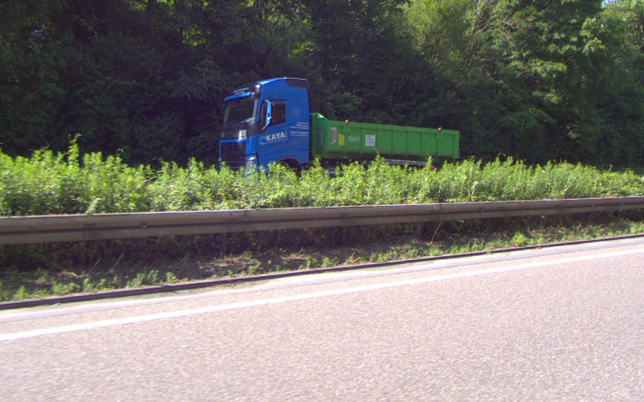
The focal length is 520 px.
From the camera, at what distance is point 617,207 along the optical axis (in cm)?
1461

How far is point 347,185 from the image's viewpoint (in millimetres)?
9195

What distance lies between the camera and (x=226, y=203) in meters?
7.46

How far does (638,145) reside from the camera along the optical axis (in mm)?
51533

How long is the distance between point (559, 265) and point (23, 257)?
7567mm

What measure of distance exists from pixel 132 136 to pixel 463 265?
62.6 ft

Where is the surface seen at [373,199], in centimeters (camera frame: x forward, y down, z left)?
(928, -4, -87)

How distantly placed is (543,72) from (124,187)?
38884 mm

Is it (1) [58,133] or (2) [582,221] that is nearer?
(2) [582,221]

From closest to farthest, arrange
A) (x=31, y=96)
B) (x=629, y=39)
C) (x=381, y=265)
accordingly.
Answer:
(x=381, y=265) → (x=31, y=96) → (x=629, y=39)

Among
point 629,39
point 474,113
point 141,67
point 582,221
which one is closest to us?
point 582,221

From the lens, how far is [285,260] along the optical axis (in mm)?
7492

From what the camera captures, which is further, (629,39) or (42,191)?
(629,39)

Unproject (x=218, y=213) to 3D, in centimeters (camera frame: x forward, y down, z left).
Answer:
(704, 17, 141)

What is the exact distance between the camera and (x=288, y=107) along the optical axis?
19.1 meters

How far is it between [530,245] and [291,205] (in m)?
4.91

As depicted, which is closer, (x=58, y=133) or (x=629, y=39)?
(x=58, y=133)

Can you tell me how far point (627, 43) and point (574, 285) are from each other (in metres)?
58.3

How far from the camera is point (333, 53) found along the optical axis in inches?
1218

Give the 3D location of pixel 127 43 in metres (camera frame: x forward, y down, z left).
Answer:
(22.55, -6.85, 8.84)

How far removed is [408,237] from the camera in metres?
9.51

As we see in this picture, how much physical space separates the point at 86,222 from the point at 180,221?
123 cm

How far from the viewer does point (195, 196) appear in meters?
7.66
